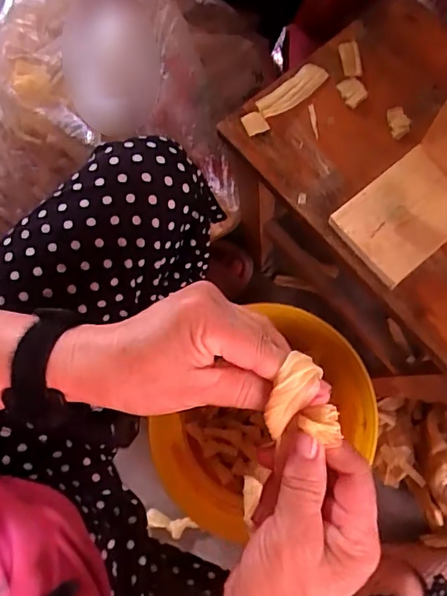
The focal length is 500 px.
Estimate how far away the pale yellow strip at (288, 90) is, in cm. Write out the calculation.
Opposite edges: (262, 116), (323, 68)
Actual size ≈ 7.1 cm
Size in the image = √((323 − 262)² + (116 − 68)²) = 78 px
Depth = focal length × actual size / size in the image = 500 × 7.1 / 78 = 45.5 cm
